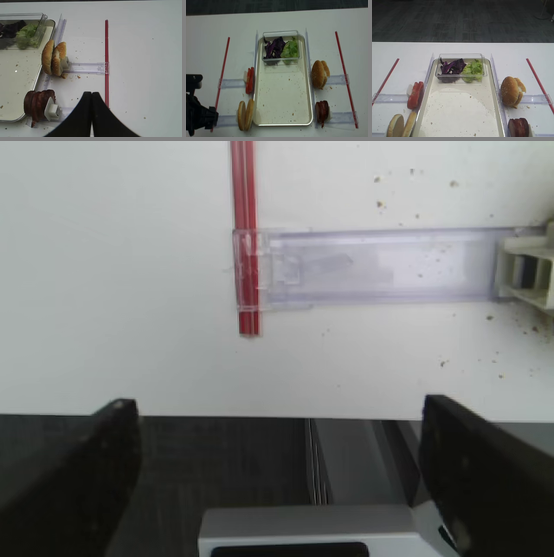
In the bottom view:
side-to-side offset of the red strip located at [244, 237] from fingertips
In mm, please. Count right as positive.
-16
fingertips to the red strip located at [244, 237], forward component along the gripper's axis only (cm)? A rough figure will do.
10
